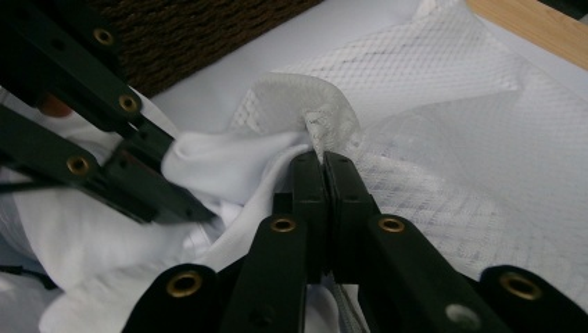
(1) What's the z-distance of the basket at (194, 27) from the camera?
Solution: Roughly 24.9 cm from the viewpoint.
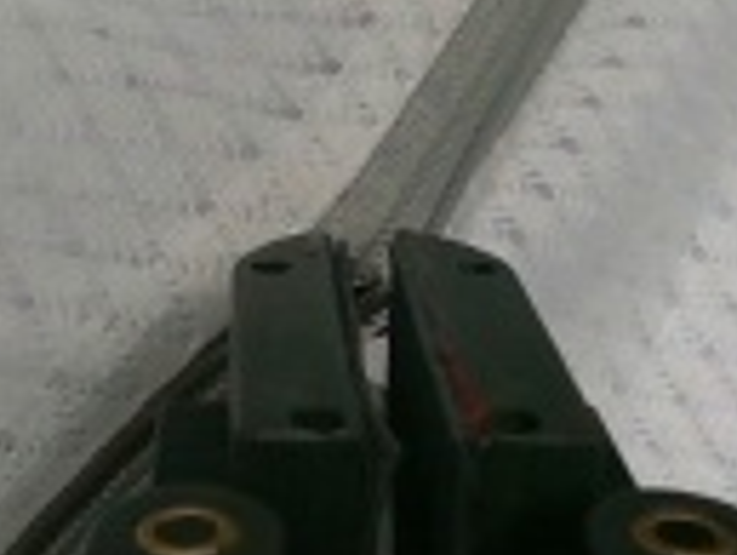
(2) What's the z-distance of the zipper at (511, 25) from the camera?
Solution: Roughly 16.2 cm from the viewpoint.
